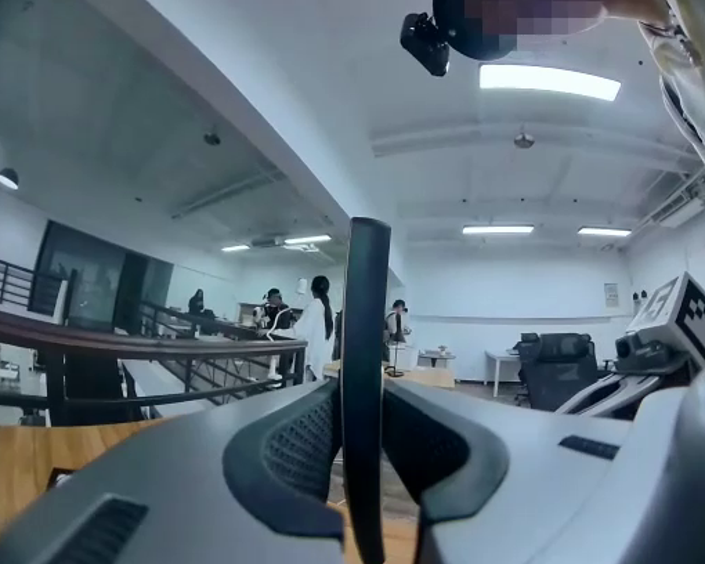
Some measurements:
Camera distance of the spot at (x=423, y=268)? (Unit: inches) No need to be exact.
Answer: The depth is 204 inches.
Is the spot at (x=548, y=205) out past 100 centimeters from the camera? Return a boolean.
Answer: True
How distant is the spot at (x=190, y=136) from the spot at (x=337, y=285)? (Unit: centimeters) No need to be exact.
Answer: Around 464 centimeters, point to point.
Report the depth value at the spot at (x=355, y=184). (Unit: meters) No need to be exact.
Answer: The camera is 2.32 meters from the spot at (x=355, y=184).
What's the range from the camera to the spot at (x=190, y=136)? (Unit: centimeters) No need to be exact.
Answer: Looks like 247 centimeters.
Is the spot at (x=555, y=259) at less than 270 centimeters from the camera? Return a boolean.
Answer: False
